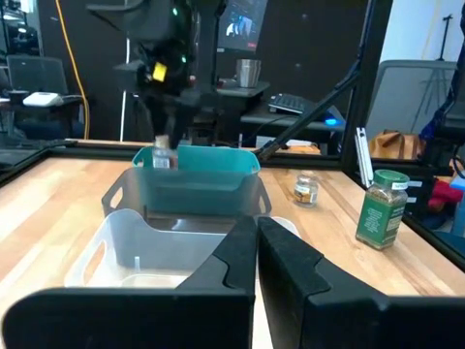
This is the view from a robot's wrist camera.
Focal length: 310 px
how long is the green-lidded spice jar @ column 386, row 194
[centimetres] A rough figure will do.
Answer:
~11cm
distance from camera to the green-lidded spice jar @ column 386, row 194, in centimetres? A rough figure will do.
Answer:
~43cm
